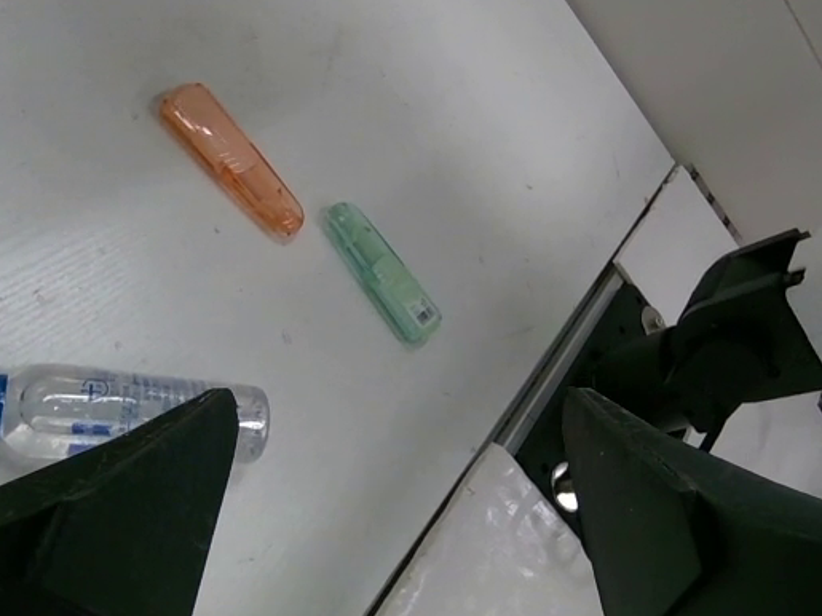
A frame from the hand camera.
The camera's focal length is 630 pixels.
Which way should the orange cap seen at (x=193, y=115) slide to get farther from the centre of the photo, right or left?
left
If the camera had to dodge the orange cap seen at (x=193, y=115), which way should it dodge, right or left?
right
